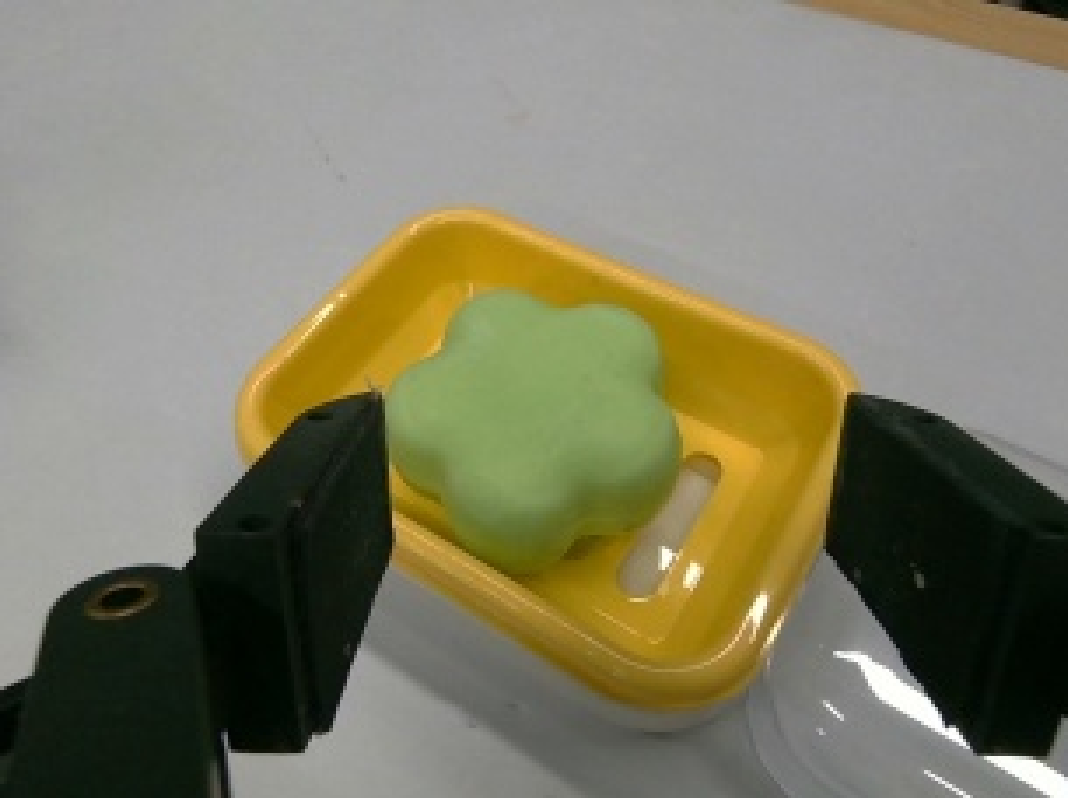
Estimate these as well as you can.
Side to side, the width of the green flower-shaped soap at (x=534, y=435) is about 0.06 metres.
